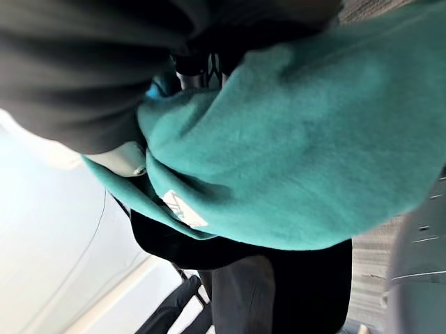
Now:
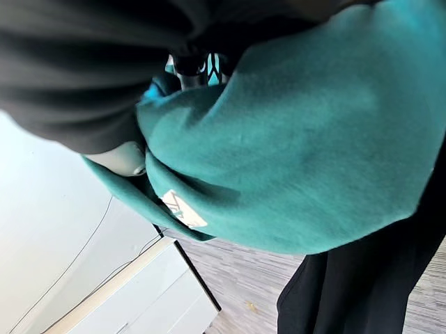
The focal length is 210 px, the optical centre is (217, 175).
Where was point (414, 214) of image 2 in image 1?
hidden
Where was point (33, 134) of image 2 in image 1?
on the gripper
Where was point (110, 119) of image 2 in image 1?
on the gripper
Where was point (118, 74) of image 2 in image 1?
on the gripper
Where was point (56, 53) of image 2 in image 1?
on the gripper
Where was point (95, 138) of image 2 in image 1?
on the gripper
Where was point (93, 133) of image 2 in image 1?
on the gripper
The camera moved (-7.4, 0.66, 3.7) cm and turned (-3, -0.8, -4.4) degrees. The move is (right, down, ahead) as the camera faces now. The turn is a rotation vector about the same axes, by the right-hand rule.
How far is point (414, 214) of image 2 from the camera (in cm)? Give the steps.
Match in image 1: hidden, so can't triangulate
Depth by eye ≈ 15.5 cm
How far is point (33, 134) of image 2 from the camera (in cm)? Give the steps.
Match in image 1: it moves with the camera, so can't triangulate
Depth by eye ≈ 6.8 cm
